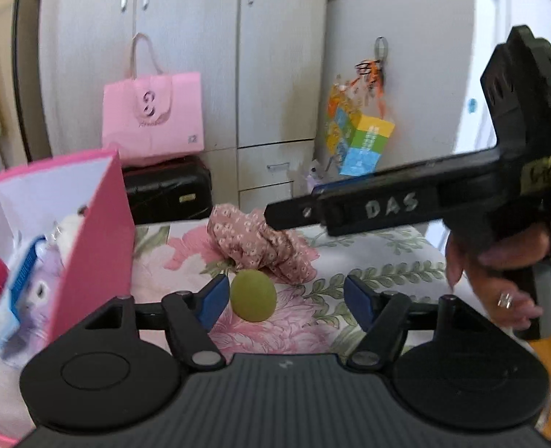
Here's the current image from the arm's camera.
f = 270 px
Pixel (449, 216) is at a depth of 10.1 cm.
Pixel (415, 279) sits 26.7 cm from the camera.
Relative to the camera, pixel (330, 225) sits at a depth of 13.3 cm.
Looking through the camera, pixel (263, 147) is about 104.5 cm away.
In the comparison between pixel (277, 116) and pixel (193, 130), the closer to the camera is pixel (193, 130).
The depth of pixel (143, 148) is 70.3 cm.
